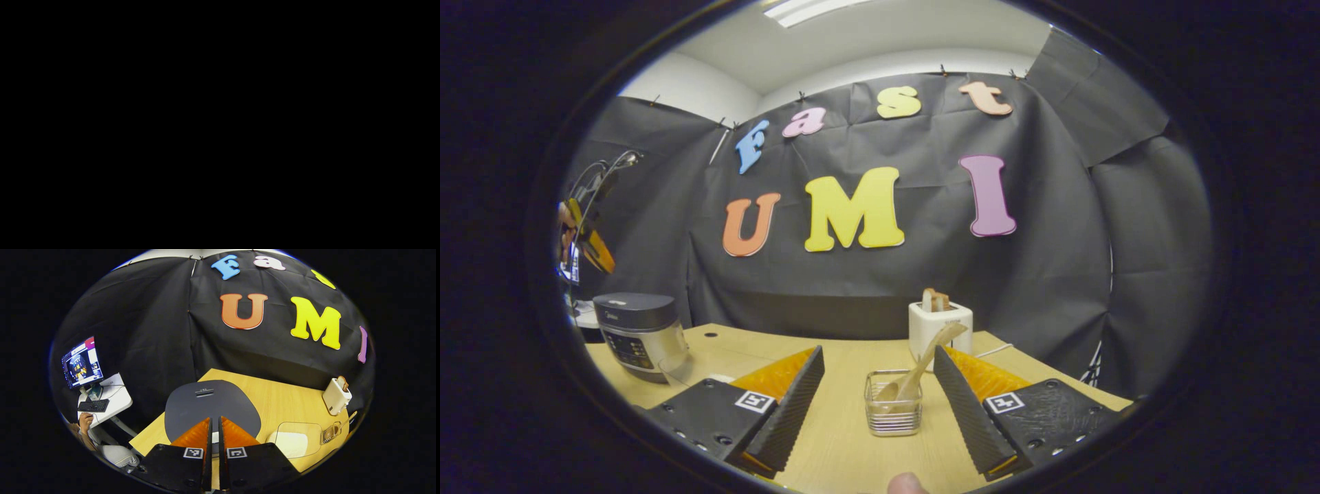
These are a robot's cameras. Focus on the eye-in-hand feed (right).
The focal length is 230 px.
Question: Taking 40 centimeters as the threshold, is point (813, 187) beyond it from the camera? Write 1 for yes and 0 for no.
Answer: 1

Question: In terms of distance to the camera, which is greater: point (767, 141) or point (831, 201)?
Answer: point (767, 141)

Question: What depth would a depth sensor at the camera report for point (729, 247) (cm)?
Answer: 89.7 centimeters

Question: What's the z-distance of point (857, 328) from the camera (cm)?
Answer: 73.9 centimeters

Question: Of the two, point (867, 155) and point (833, 422), which one is farther back?
Answer: point (867, 155)

